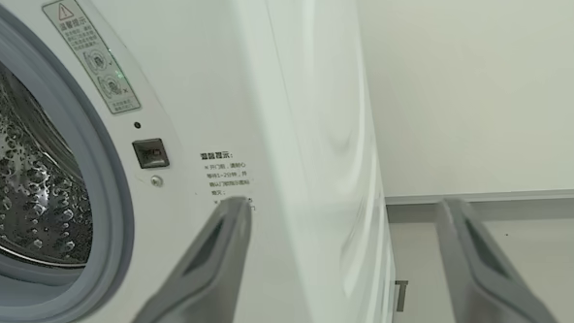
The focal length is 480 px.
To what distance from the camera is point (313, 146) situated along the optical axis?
1.255 ft

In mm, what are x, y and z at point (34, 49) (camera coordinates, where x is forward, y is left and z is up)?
(323, 165, 73)

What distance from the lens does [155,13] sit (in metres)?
0.275

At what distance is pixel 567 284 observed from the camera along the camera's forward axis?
75.9 cm

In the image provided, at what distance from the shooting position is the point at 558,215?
934 millimetres

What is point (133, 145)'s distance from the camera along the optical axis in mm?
337

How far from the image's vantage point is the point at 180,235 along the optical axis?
365mm

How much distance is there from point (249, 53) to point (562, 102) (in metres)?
0.723

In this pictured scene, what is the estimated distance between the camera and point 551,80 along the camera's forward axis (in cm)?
78.1

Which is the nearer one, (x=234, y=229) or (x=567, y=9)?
(x=234, y=229)

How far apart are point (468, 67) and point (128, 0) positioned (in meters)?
0.677

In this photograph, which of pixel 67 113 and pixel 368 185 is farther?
pixel 368 185

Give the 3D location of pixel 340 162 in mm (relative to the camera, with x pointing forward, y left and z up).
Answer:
(470, -55, -1)

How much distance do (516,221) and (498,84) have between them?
31.3cm

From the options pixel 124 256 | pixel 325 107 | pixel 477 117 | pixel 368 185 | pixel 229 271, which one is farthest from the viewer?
pixel 477 117

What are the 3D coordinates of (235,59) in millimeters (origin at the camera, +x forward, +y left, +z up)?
(276, 29, 58)

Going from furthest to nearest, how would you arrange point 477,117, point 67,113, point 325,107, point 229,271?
point 477,117 → point 325,107 → point 67,113 → point 229,271

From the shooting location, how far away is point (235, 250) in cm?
9.2

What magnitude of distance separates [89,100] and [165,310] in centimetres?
28.9

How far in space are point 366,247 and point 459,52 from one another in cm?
42.3

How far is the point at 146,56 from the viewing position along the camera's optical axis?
0.942ft

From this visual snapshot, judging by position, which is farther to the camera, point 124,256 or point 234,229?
point 124,256

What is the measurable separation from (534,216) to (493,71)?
0.346 m
